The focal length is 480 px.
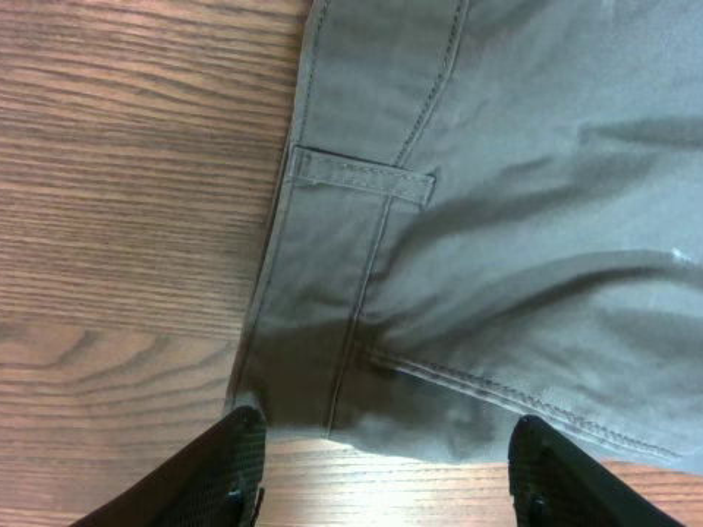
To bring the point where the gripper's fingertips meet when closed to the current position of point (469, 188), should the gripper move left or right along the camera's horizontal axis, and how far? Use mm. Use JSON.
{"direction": "right", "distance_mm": 37}

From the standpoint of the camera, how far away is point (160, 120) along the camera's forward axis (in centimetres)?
17.4

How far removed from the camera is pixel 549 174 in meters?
0.17

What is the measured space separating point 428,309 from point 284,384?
0.226ft

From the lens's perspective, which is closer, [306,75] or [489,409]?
[306,75]

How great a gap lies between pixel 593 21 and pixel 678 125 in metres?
0.05

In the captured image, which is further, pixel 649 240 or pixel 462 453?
pixel 462 453

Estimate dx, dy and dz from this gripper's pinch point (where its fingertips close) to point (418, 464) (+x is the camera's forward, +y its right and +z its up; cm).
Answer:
(14.7, 2.7, -7.0)

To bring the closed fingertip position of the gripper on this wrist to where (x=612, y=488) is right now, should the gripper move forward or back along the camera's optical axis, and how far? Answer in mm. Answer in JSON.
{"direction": "back", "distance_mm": 33}

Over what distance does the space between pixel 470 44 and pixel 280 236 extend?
97 millimetres

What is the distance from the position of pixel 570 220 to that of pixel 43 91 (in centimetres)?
19.6

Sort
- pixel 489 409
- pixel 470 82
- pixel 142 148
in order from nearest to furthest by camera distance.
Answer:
pixel 470 82
pixel 142 148
pixel 489 409

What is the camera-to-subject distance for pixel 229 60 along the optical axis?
0.537ft

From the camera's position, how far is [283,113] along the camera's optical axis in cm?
17.0

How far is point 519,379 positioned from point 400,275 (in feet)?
0.24

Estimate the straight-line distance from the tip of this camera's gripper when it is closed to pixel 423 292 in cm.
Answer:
10.3

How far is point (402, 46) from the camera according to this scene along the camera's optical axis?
15.5 cm

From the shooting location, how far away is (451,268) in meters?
0.19

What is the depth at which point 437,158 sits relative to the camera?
0.17m

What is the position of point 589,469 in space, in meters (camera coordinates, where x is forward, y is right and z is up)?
(0.067, 0.035, -0.030)

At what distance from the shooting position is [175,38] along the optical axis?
162 millimetres

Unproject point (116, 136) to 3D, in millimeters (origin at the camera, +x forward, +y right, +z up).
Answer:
(178, -84, 46)

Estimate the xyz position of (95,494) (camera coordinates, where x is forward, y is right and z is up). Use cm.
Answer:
(26.3, -13.5, -12.3)

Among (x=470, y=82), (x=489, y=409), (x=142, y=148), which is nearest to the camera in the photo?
(x=470, y=82)

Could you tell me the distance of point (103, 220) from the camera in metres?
0.19

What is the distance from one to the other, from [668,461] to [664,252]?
0.383 feet
